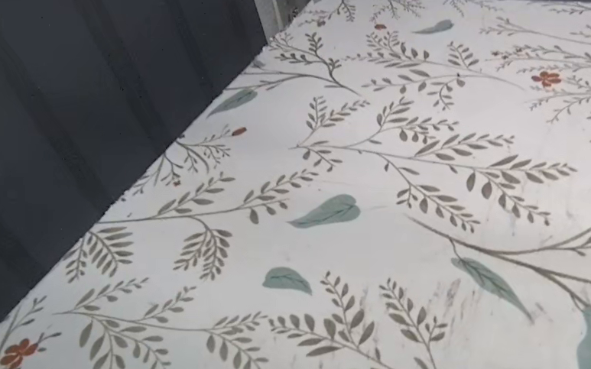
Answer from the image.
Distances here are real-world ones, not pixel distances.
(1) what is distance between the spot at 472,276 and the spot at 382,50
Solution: 7.3 inches
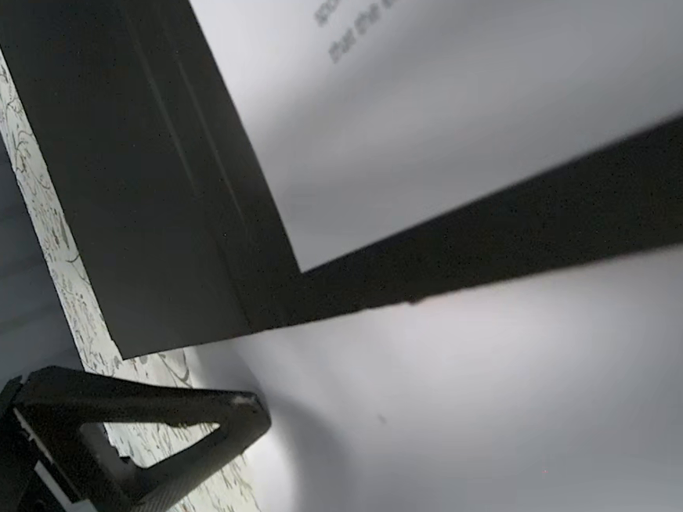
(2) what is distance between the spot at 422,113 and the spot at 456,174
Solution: 0.4 inches
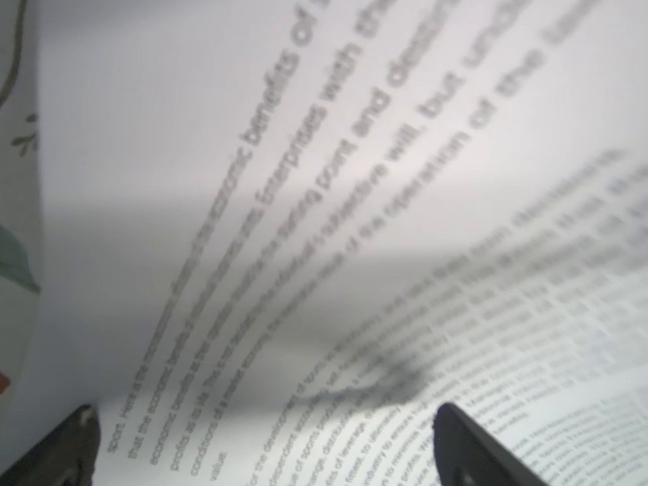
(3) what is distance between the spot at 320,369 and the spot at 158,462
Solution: 2.2 inches
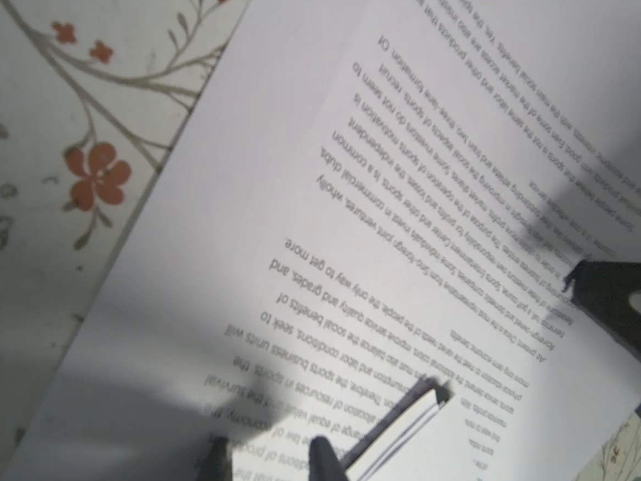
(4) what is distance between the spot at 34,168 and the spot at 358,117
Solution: 3.2 inches
